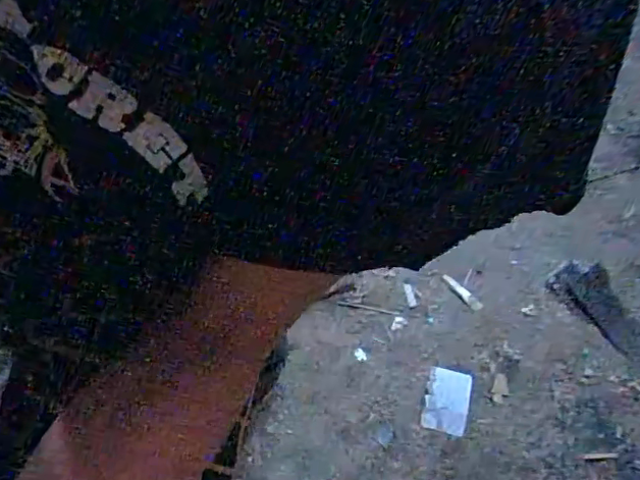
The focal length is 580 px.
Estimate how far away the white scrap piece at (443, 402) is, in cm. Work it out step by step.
Edge pixels: (454, 370), (441, 432)
Physical size ≈ 7.9 cm
Apparent size = √((454 - 441)² + (432 - 370)²) = 63 px
Distance = focal length × physical size / apparent size = 580 × 7.9 / 63 = 72.7 cm
